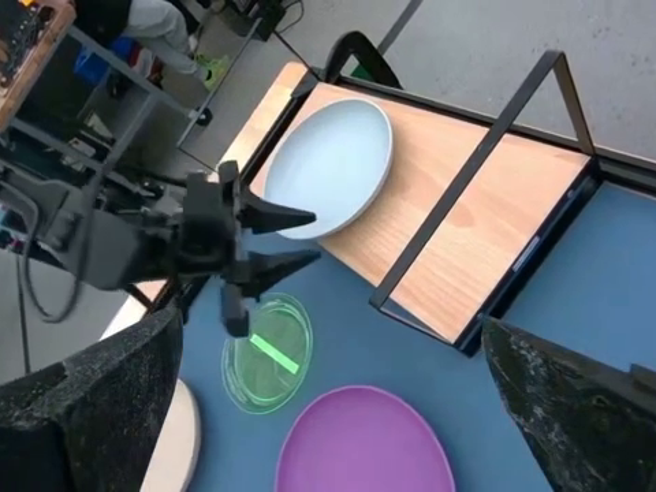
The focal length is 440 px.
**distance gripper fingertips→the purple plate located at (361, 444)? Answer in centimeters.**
About 38.3cm.

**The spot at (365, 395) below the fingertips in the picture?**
Yes.

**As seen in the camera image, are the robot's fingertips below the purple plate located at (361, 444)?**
No.

